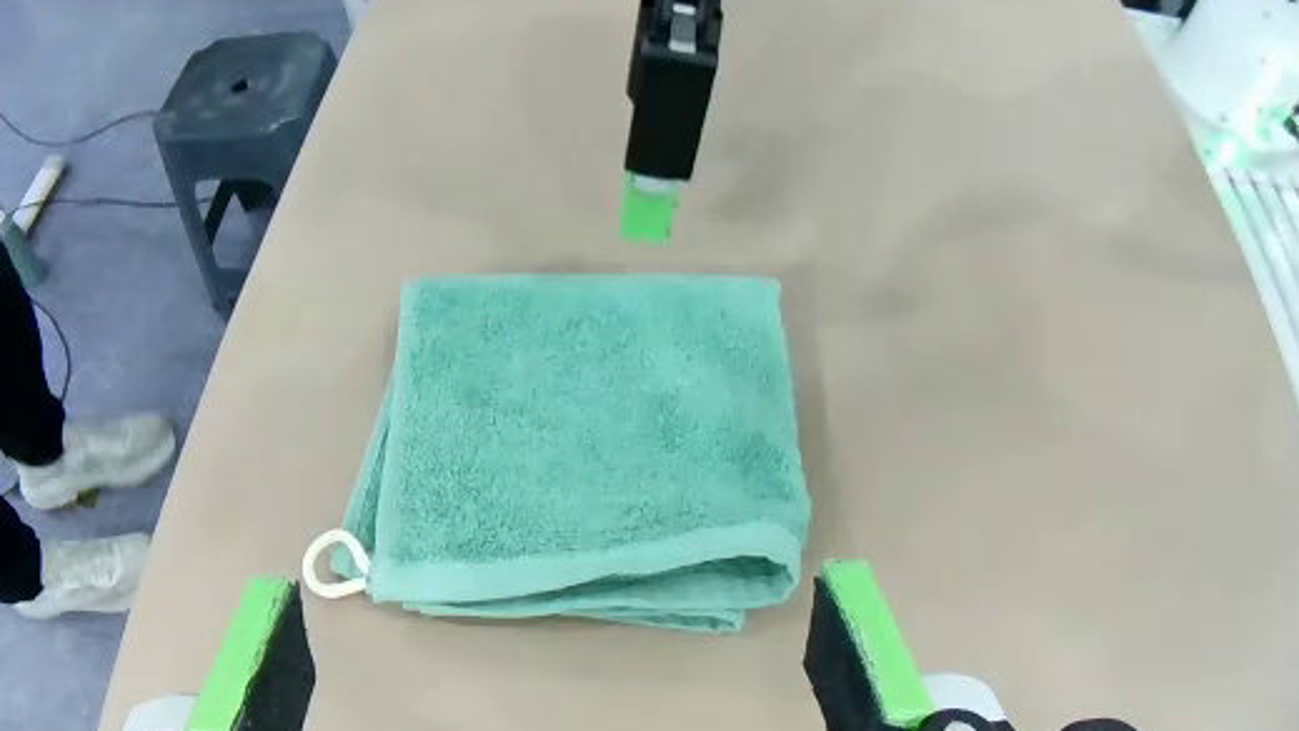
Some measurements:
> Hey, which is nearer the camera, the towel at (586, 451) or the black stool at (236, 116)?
the towel
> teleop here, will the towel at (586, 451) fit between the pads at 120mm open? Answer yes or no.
no
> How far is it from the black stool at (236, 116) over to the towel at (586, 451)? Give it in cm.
111.2cm
